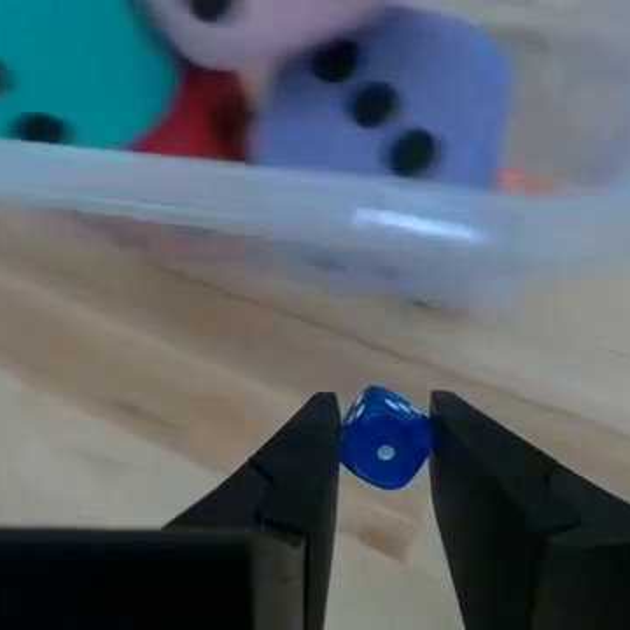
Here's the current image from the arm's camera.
(1) left or right: which way does the pink die at (233, 34) go to reach the small blue plastic die at (385, 434)? Format: JSON
Solution: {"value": "right"}
(2) Vertically in the frame, which direction is the pink die at (233, 34) from the small blue plastic die at (385, 434): down or up? Format: JSON
Solution: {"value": "up"}
(3) If the gripper fingers can only open to 3.8cm, is the small blue plastic die at (385, 434) narrow enough to fit between them? Format: JSON
Solution: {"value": true}
(4) Toward the pink die at (233, 34): does the small blue plastic die at (385, 434) go closer to the camera or farther from the camera? Format: JSON
Solution: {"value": "farther"}
